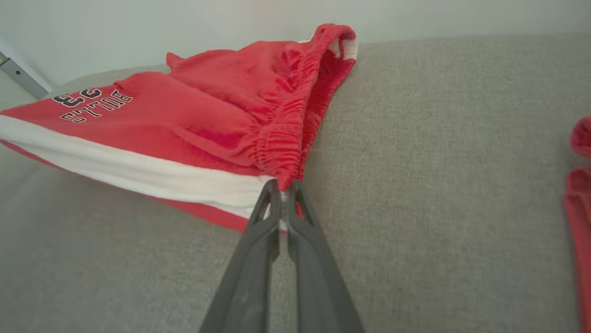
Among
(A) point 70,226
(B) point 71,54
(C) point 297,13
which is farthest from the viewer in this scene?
(B) point 71,54

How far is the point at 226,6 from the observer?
0.425m

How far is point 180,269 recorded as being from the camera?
14.1 centimetres

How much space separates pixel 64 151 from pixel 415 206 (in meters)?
0.217

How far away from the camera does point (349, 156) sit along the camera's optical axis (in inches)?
6.21

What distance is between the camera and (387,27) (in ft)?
1.243

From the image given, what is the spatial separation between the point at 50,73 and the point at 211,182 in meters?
0.981

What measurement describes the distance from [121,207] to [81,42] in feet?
2.234

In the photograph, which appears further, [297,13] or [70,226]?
[297,13]

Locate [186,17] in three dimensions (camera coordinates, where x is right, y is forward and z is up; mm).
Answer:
(-208, 465, 284)

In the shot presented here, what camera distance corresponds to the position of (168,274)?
0.462ft

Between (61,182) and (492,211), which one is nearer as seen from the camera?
(492,211)

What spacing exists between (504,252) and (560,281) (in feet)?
0.067

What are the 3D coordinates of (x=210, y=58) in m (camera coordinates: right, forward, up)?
(-0.095, 0.277, 0.121)

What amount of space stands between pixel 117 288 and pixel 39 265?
0.278ft

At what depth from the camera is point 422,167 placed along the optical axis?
5.59 inches

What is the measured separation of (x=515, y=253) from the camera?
0.107 meters

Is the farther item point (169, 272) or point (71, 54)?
point (71, 54)

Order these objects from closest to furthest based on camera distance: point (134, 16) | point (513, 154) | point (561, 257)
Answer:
point (561, 257) < point (513, 154) < point (134, 16)

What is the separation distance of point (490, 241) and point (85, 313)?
216mm

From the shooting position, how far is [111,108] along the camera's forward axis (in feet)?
0.697

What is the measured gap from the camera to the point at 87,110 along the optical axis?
0.212 meters

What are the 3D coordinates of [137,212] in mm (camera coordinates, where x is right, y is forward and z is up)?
(-109, 173, -32)
